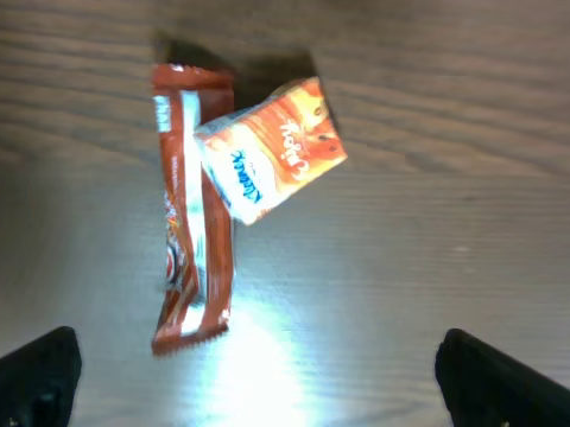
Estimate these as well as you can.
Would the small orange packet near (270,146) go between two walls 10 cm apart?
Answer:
Yep
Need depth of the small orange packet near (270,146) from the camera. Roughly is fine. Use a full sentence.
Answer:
The depth of the small orange packet near (270,146) is 20 cm.
